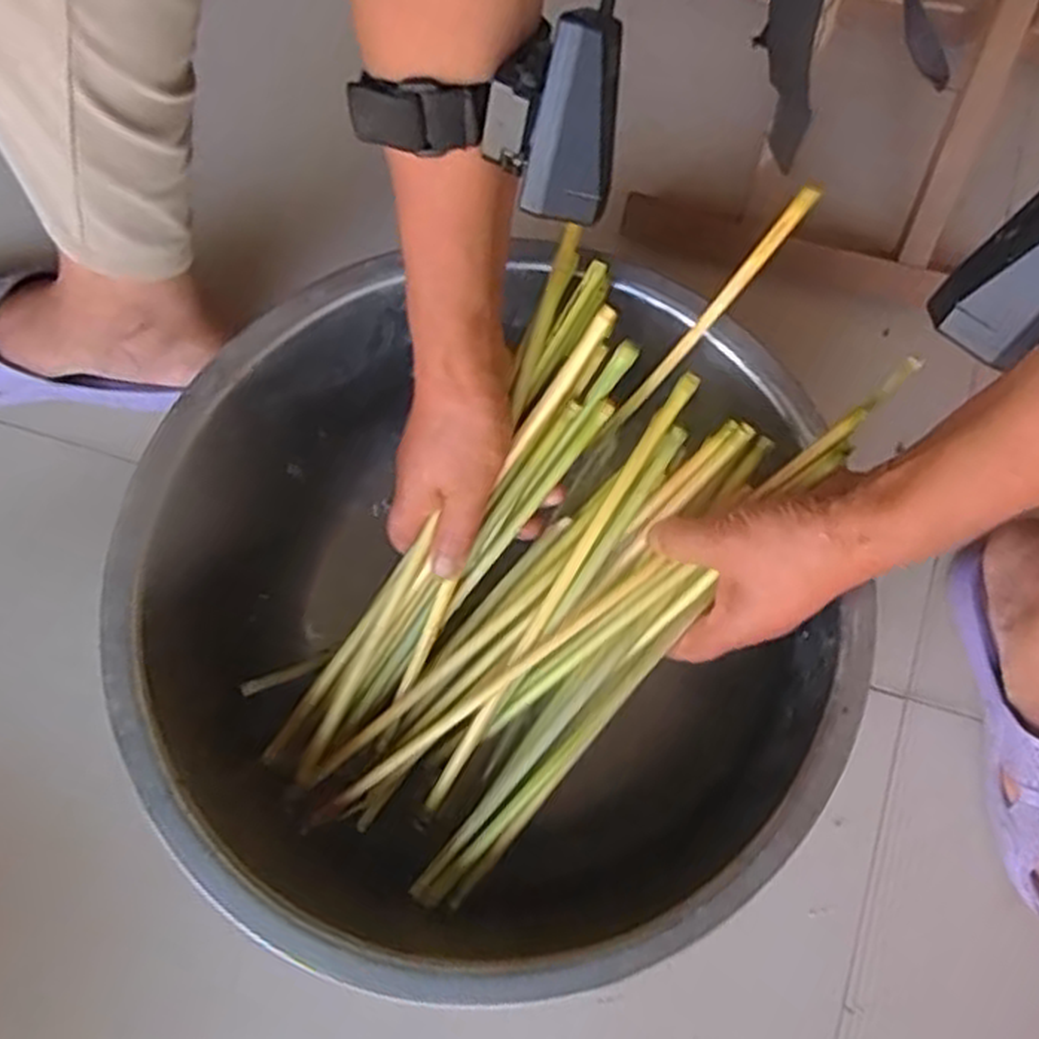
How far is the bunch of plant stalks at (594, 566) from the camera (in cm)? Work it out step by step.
Edges: (818, 188), (298, 790)
Actual size ≈ 41.2 cm
Size in pixels = √((818 − 298)² + (790 − 188)²) = 795 px
Focal length ≈ 880 px
Distance from the camera = focal length × actual size / size in pixels = 880 × 41.2 / 795 = 45.6 cm
